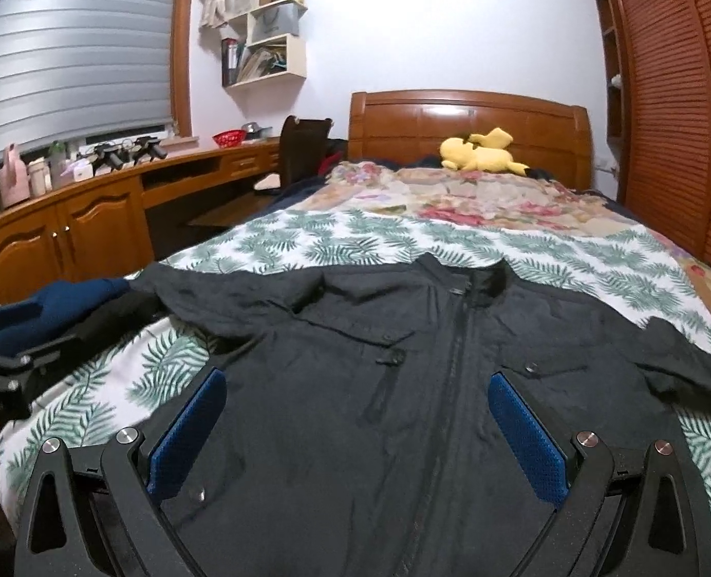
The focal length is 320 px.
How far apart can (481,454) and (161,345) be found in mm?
405

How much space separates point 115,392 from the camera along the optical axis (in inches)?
11.08

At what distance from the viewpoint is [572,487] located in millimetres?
49

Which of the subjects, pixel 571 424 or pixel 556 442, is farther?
pixel 571 424

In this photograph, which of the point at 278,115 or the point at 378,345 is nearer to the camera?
the point at 378,345

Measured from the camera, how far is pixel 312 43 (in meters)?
1.648

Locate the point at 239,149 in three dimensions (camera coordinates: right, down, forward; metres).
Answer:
(-0.631, -0.750, 1.518)

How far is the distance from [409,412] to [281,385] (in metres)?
0.127

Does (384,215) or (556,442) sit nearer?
(556,442)

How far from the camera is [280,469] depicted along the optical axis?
214mm

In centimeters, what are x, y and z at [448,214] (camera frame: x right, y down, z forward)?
(29.8, -23.6, 96.2)

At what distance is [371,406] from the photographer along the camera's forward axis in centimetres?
28.5

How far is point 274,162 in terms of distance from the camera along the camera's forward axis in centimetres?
183.3

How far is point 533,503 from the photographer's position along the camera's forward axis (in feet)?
0.541

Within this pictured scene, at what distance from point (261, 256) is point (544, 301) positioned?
1.698 ft

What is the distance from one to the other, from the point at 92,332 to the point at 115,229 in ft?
2.776

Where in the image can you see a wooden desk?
[83, 226]

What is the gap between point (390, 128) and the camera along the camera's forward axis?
1.684 metres
